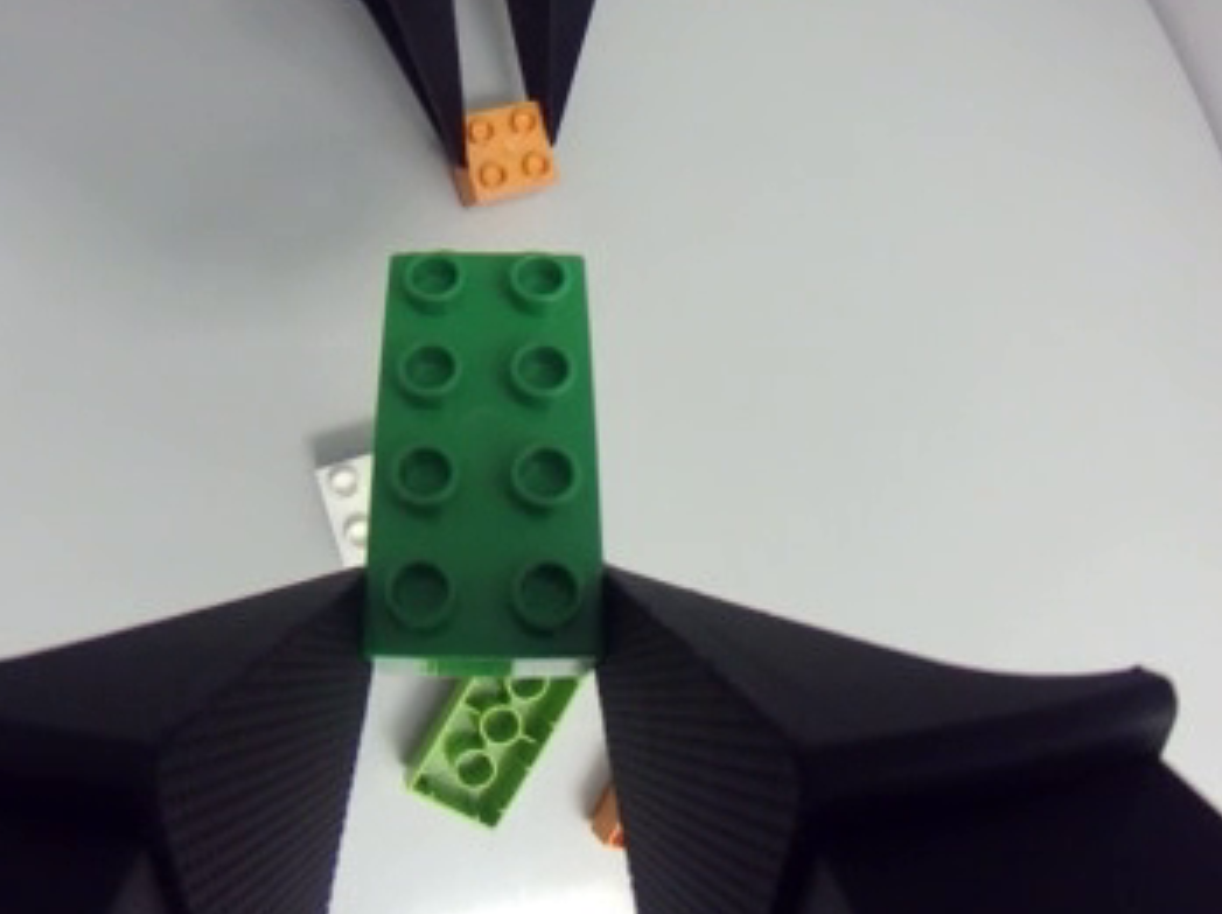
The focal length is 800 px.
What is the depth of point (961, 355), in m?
0.309
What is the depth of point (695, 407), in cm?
28.2
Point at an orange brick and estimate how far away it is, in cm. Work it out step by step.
Location: (505, 169)
Edge pixels: (490, 108), (511, 193)
Apparent size = √((511 − 490)² + (193 − 108)²) = 88 px
Actual size ≈ 3.1 cm
Depth = focal length × actual size ÷ apparent size = 800 × 3.1 ÷ 88 = 28.2 cm
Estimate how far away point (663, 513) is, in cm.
27.0
